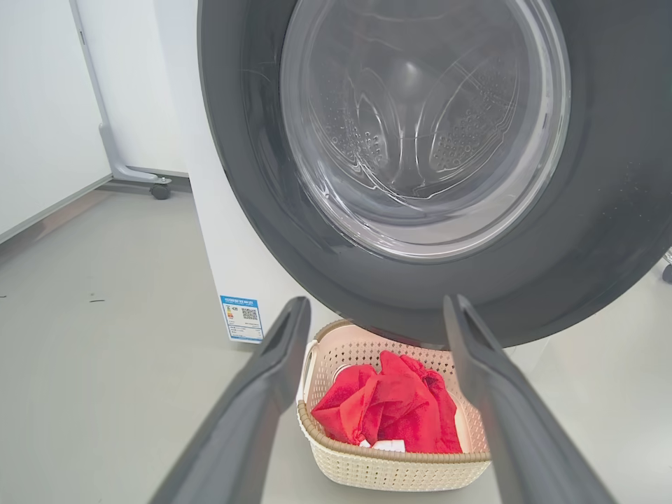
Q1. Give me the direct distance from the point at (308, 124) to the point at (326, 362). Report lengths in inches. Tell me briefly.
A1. Straight line: 13.7 inches.

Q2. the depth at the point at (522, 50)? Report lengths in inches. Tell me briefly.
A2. Looks like 14.1 inches.

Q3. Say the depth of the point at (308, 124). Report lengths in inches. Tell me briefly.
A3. Maybe 17.5 inches.

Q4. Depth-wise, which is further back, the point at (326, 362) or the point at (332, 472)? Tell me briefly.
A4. It would be the point at (326, 362).

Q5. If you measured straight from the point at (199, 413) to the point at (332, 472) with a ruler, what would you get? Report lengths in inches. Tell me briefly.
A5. It's about 8.5 inches.

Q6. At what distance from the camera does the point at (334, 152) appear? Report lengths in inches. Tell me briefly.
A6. I'd say 18.3 inches.

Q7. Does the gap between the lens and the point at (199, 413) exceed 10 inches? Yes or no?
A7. Yes

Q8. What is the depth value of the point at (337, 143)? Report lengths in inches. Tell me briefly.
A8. It's about 18.1 inches away.

